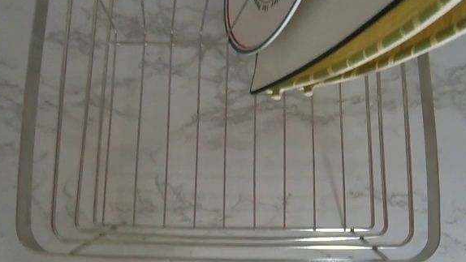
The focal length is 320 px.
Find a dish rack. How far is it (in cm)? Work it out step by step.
Pixel: (152, 157)
Endpoints: (23, 107), (433, 118)
Size in the image = √((433 - 23)² + (118 - 107)²) = 410 px
Real size ≈ 40.9 cm
Distance = focal length · real size / size in the image = 320 · 40.9 / 410 = 31.9 cm
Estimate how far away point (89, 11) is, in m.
0.375
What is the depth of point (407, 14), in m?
0.206
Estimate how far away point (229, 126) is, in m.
0.356
